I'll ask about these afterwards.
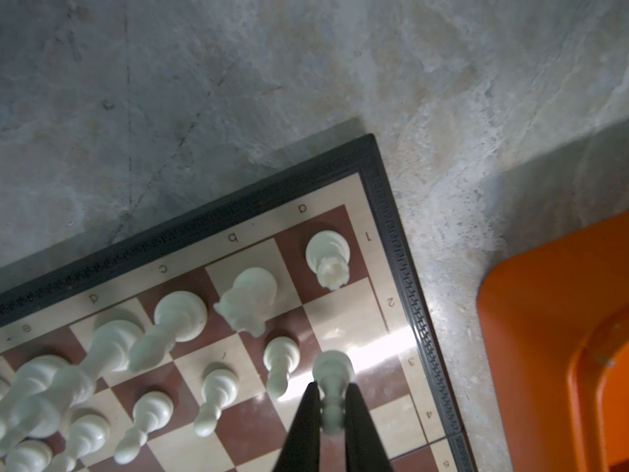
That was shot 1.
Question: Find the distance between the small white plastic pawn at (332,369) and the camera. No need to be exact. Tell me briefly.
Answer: Looks like 4 inches.

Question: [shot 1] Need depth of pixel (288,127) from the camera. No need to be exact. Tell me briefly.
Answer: About 5 inches from the camera.

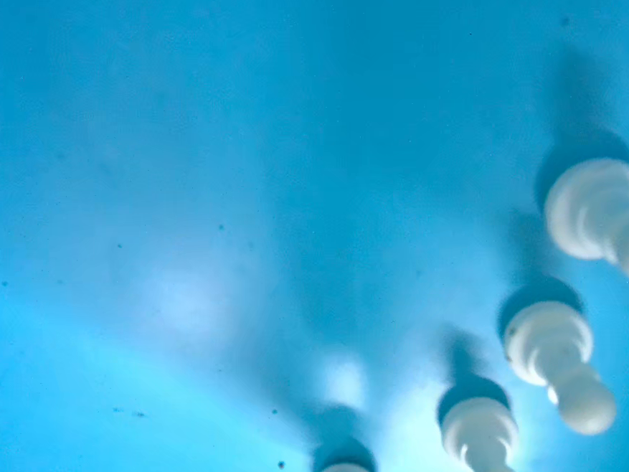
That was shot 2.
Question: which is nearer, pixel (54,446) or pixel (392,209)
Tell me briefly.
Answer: Closer: pixel (392,209)

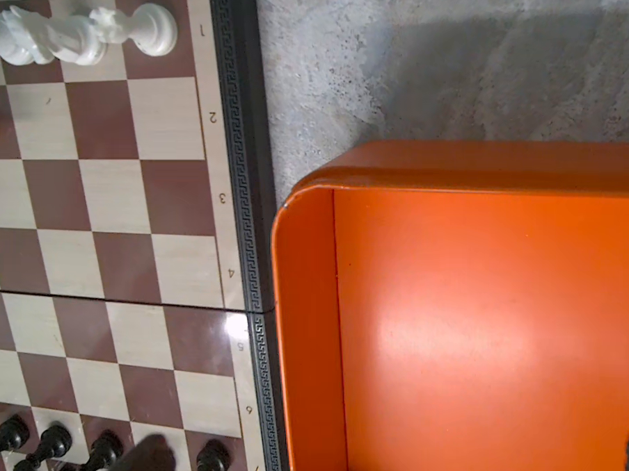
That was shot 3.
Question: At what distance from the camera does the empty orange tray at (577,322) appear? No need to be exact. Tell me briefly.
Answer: Depth: 7 inches.

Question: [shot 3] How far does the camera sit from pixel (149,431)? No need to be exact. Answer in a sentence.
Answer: It's 10 inches away.

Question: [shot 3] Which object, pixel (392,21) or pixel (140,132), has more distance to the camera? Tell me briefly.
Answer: Pixel (140,132).

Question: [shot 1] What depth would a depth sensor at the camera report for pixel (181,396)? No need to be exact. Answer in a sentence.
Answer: That's 5 inches.

